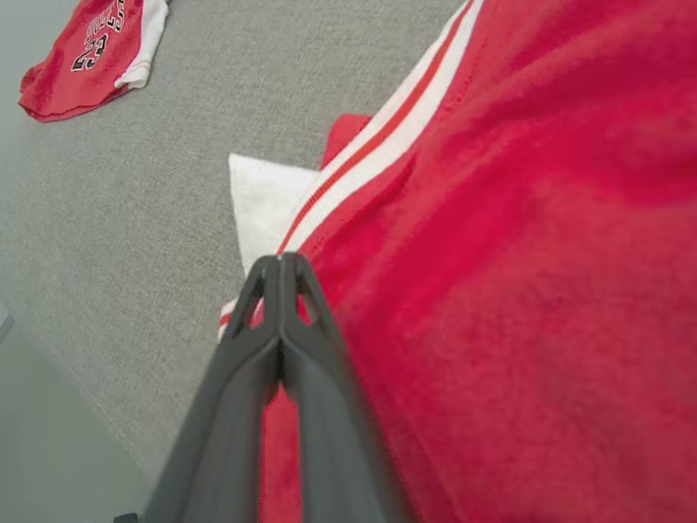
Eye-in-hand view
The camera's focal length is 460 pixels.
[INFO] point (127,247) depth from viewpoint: 233 mm
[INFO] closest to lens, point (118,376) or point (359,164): point (359,164)
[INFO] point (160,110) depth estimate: 266 mm
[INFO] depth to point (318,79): 214 mm
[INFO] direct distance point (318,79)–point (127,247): 133 mm
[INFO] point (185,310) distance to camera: 199 mm
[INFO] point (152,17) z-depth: 311 mm
